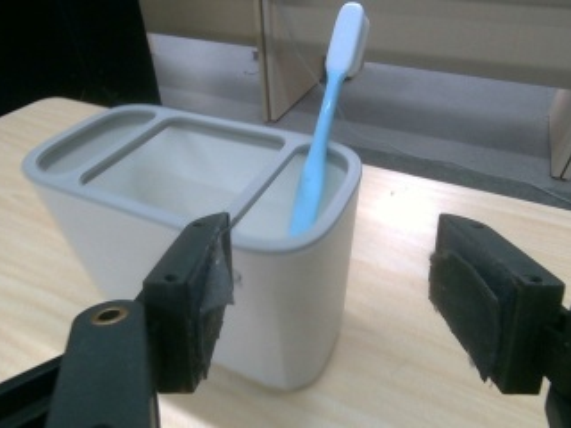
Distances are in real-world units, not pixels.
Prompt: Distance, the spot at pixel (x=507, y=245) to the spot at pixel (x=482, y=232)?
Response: I get 0.7 cm.

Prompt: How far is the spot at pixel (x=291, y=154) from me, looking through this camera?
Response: The camera is 17.5 cm from the spot at pixel (x=291, y=154).

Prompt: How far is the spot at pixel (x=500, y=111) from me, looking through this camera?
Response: Approximately 187.4 cm.

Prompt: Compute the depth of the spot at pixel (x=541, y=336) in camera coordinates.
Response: I'd estimate 6.8 cm.

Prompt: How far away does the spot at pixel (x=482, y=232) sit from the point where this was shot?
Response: I'd estimate 8.5 cm.

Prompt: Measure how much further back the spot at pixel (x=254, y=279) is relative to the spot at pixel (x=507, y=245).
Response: 6.0 cm, approximately.

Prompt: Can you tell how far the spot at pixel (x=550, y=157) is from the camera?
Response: Close to 155.8 cm.

